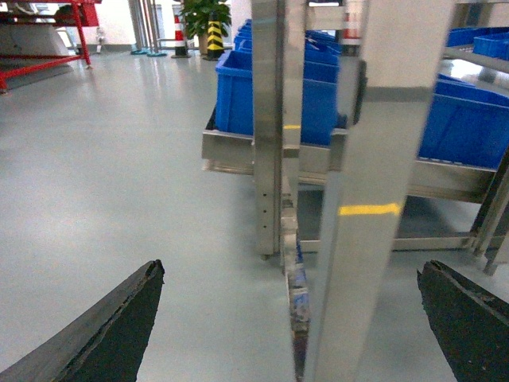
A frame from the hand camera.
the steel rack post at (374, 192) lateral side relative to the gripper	Right.
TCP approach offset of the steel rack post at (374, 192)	7.8 centimeters.
